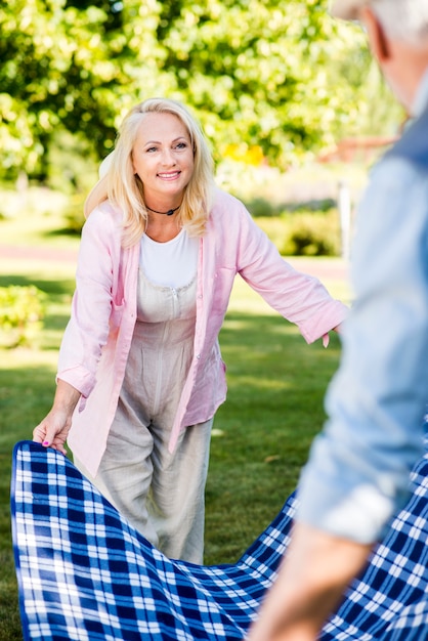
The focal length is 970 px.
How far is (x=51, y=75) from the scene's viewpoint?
1016cm

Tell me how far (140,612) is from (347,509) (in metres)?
1.42

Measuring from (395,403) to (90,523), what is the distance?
1605 millimetres

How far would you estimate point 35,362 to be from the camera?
945cm

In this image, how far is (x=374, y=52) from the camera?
1.43m

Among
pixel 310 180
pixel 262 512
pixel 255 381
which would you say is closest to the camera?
pixel 262 512

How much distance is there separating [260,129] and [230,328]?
102 inches

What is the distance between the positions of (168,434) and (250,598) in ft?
2.90

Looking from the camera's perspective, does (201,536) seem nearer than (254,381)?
Yes

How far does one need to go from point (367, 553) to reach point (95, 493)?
1553mm

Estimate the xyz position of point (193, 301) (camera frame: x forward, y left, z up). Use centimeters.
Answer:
(343, 7, 7)

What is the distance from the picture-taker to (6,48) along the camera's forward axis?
1035 centimetres

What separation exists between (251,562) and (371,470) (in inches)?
76.9

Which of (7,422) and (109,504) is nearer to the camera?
(109,504)

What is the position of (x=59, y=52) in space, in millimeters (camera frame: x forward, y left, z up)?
(9422, 1502, 2610)

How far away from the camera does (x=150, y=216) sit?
11.3ft

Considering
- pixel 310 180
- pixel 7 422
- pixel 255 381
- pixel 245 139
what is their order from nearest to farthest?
pixel 7 422 → pixel 255 381 → pixel 245 139 → pixel 310 180

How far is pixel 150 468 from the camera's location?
371cm

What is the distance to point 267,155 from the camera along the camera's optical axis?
11070 mm

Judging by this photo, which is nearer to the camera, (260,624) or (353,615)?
(260,624)

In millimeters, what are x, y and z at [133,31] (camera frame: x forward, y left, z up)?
(9523, 792, 2850)

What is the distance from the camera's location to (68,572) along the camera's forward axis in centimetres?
249

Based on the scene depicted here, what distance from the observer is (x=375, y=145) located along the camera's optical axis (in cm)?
3472
